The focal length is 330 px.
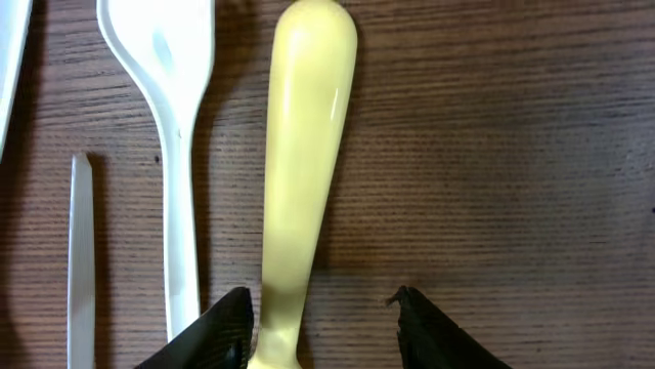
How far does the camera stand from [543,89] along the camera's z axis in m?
0.097

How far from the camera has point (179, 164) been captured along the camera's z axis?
9.9 cm

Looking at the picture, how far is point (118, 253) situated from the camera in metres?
0.109

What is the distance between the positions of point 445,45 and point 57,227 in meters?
0.133

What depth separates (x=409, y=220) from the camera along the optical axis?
105mm

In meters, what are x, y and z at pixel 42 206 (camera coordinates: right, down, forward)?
(-0.092, 0.007, 0.106)

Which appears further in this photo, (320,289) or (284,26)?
(320,289)

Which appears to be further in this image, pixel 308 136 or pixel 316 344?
pixel 316 344

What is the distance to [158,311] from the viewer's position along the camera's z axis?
0.113m

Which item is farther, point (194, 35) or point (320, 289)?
point (320, 289)

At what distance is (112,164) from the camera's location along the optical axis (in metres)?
0.102

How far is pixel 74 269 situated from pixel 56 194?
25mm

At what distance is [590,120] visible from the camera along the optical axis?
0.323 ft

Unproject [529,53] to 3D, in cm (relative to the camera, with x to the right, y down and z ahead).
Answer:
(5.8, -3.8, 9.5)

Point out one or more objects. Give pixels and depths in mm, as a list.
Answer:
- pale yellow fork [302, 174]: 94 mm
- thin white handle [80, 256]: 108 mm

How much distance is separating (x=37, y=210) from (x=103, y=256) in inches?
0.99

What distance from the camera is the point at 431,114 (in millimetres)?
98
